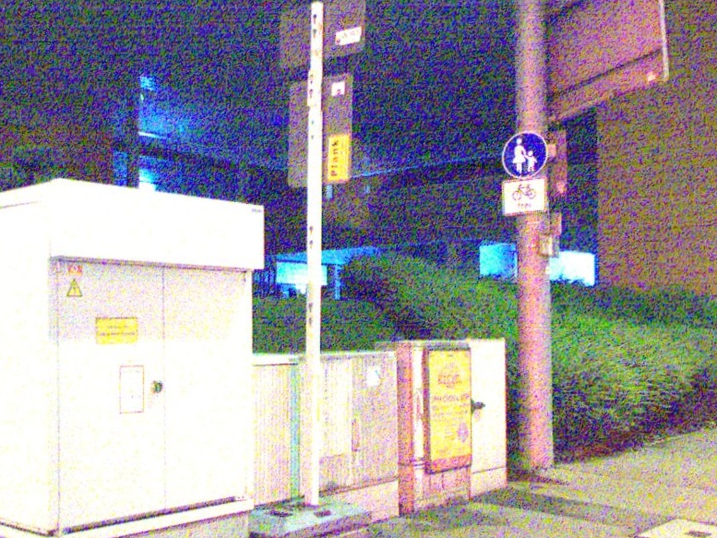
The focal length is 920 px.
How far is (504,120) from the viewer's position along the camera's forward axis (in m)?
50.0

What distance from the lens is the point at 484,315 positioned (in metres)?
12.4

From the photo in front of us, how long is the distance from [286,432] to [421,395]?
5.13ft

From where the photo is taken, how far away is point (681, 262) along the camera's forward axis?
1071 inches

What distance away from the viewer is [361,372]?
618 centimetres

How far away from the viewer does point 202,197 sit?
4367mm

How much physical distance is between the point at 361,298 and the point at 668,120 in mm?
14341

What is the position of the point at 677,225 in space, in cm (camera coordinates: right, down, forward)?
(830, -108, 2727)

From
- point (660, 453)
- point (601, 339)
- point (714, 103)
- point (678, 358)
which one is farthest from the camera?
point (714, 103)

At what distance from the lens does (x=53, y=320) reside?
3.70 meters

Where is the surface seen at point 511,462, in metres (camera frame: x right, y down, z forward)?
(1.29, 1.64, 8.46)

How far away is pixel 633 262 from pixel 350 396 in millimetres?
23022

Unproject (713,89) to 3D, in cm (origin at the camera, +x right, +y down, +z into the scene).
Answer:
(903, -447, 2698)

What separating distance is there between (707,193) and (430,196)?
22088 mm

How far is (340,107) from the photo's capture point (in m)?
5.35

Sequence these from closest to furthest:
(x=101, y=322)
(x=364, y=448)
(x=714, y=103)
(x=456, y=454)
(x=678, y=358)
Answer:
(x=101, y=322), (x=364, y=448), (x=456, y=454), (x=678, y=358), (x=714, y=103)

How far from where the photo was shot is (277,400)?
17.9 ft

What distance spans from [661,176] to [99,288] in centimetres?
2549

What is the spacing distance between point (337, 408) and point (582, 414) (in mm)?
4429

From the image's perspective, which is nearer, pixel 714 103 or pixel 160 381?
pixel 160 381

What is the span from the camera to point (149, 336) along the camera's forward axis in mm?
4131

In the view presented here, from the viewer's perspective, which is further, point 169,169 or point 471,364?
point 169,169

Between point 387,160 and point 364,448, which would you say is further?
point 387,160
